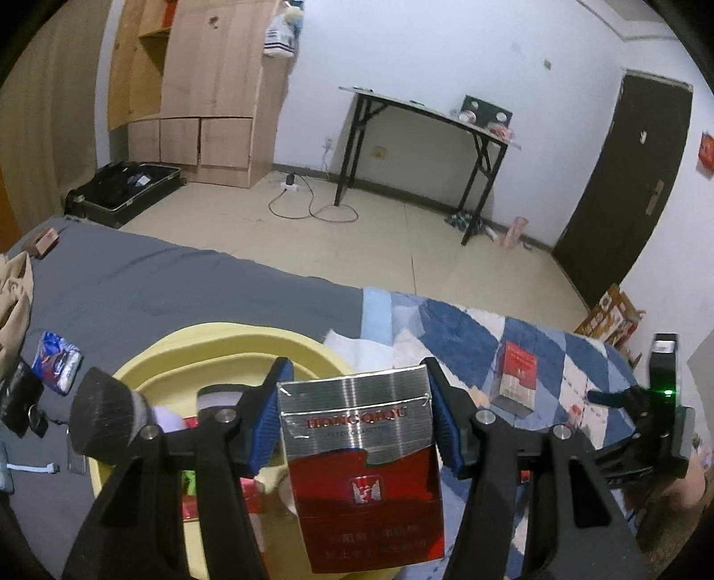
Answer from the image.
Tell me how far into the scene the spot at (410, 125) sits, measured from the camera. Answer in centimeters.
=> 158.6 centimeters
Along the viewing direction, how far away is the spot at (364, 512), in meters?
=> 0.078 meters
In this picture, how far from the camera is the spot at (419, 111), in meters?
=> 1.185 meters
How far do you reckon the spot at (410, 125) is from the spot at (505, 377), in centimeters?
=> 182.1 centimeters
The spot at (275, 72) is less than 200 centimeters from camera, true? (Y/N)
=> Y
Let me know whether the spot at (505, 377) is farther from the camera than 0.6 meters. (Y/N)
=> N
